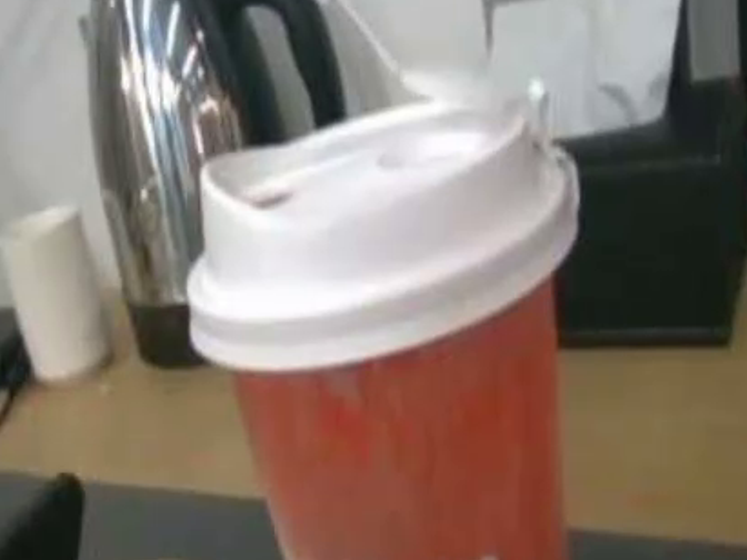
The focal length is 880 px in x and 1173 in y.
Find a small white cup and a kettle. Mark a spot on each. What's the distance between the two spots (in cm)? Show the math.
Small white cup: at (44, 248), depth ~ 68.5 cm
Kettle: at (182, 93), depth ~ 63.7 cm
Gap across the image ~ 14.1 cm
Depth gap = 68.5 - 63.7 = 4.8 cm
Straight-line distance = sqrt(gap across the image**2 + depth gap**2) = sqrt(14.1**2 + 4.8**2) = 14.9 cm
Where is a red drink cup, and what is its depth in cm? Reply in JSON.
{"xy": [382, 251], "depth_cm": 17.0}
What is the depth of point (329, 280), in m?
0.172
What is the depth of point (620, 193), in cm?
51.7
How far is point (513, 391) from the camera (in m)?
0.186
